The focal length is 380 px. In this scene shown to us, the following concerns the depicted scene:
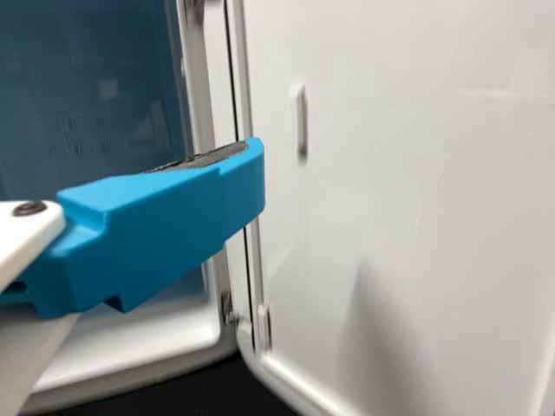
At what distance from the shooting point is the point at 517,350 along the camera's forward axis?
173 mm

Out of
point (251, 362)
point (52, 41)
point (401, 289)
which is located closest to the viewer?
point (401, 289)

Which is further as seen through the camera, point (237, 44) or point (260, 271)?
point (260, 271)

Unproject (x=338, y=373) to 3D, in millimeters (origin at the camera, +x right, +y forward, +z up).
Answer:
(46, 270, -117)

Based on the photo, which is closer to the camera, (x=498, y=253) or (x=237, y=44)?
(x=498, y=253)

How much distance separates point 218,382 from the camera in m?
0.352

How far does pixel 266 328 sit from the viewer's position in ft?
1.043

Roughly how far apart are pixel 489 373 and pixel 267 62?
8.23 inches

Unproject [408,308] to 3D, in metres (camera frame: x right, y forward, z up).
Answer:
(0.074, 0.211, -0.056)

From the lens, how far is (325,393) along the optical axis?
287 mm

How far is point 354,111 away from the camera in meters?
0.201

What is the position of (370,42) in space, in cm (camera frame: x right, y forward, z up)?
(4.7, 18.4, 8.0)

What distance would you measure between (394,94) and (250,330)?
23.6 centimetres

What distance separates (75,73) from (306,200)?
336mm

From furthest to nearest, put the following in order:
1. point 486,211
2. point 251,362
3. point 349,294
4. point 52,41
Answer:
point 52,41 > point 251,362 > point 349,294 > point 486,211

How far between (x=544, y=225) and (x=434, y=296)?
64mm

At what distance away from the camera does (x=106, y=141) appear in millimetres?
459

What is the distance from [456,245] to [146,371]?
296mm

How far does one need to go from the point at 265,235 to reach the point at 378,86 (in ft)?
0.465

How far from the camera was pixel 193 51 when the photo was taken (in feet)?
0.909

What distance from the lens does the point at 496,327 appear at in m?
0.177

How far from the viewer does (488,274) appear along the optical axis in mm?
173
